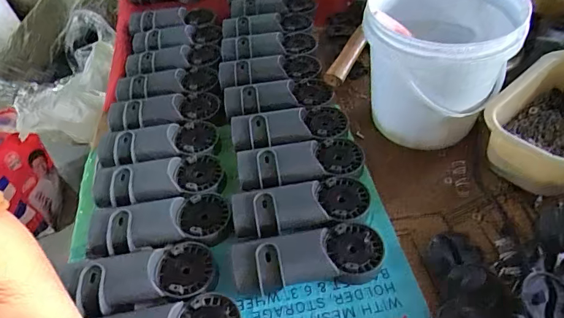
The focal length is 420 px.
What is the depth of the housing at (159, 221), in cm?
49.5
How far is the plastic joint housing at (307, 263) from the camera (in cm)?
45.1
